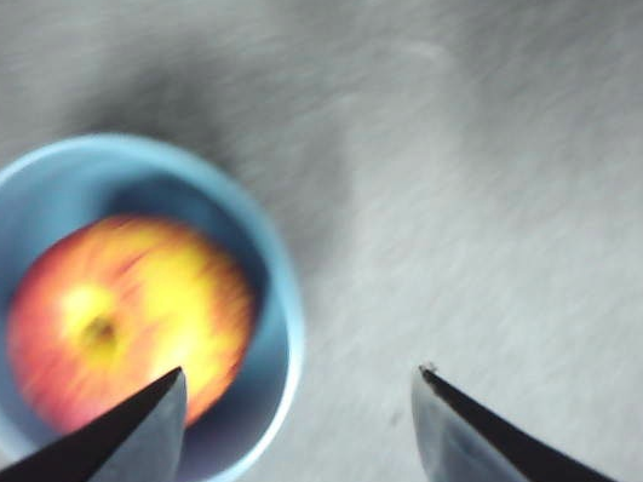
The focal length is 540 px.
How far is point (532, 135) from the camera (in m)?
0.199
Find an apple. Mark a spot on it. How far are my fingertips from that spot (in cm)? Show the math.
Where the fingertips would meet: pixel (303, 381), depth ≈ 13.4 cm
Apple: pixel (125, 316), depth ≈ 16.9 cm
Forward = object depth - fingertip depth = 16.9 - 13.4 = 3.5 cm
Right of the fingertips ≈ -5.5 cm
Down from the fingertips ≈ -1.3 cm
Total distance = √(forward² + right² + down²) = √(3.5² + (-5.5)² + (-1.3)²) = 6.6 cm
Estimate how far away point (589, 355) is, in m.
0.215
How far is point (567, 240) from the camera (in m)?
0.206
